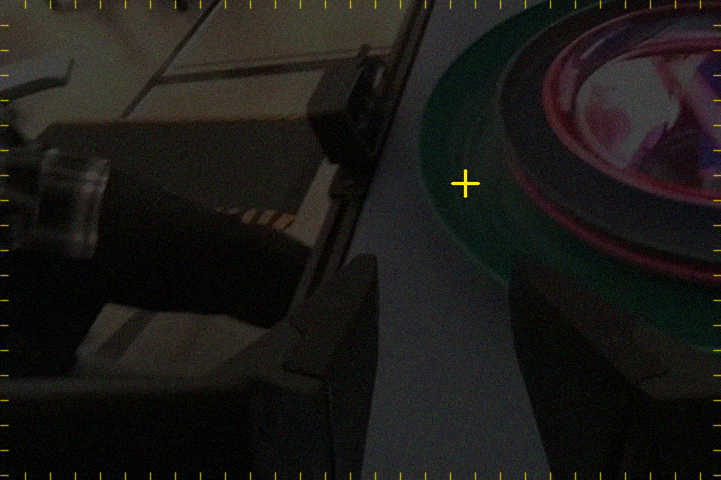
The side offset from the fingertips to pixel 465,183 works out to 2.3 centimeters to the right.
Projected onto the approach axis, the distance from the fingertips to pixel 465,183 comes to 15.5 centimeters.
